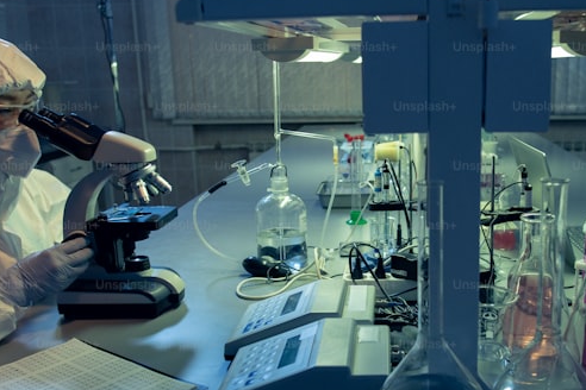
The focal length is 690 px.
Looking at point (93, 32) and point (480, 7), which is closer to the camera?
point (480, 7)

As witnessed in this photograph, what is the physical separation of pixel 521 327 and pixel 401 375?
318 mm

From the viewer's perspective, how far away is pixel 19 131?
1746 millimetres

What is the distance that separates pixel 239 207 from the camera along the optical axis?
2455 millimetres

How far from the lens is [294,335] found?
1049 mm

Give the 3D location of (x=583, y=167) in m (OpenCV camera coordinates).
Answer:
(1.35, -0.13, 3.09)

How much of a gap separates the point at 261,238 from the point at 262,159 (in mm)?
1777

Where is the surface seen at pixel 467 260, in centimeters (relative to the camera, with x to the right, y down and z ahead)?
(23, 9, 87)

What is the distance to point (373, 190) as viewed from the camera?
2156 mm

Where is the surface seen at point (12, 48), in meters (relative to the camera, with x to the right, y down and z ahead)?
(-0.68, -0.36, 1.81)

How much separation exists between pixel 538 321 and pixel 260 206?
983 millimetres

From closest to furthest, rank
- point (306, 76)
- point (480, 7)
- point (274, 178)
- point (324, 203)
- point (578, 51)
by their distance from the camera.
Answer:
point (480, 7), point (578, 51), point (274, 178), point (324, 203), point (306, 76)

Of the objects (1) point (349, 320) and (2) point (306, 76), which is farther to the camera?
(2) point (306, 76)

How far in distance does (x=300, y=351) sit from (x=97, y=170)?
80 centimetres

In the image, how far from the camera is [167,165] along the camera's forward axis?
4849 millimetres

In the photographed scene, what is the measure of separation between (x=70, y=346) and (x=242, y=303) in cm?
36

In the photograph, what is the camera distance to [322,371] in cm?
91

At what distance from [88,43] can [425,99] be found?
437 centimetres

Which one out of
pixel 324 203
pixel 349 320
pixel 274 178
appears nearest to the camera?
pixel 349 320

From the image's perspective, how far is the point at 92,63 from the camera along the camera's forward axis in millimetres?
4837

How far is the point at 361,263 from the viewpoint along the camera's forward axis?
154 cm

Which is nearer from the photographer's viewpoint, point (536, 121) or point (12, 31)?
point (536, 121)

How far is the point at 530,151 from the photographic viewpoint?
1.81 m
